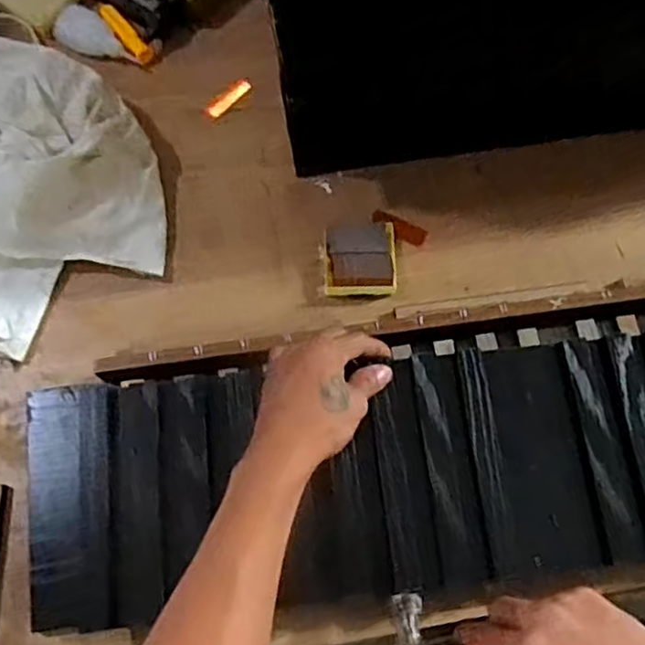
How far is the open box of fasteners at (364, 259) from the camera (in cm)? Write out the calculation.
Endpoints: (356, 222), (356, 296)
Actual span ≈ 6.7 cm
Apparent span = 296 - 222 = 74 px
Focal length ≈ 650 px
Distance from the camera = focal length · actual span / apparent span = 650 · 6.7 / 74 = 58.9 cm
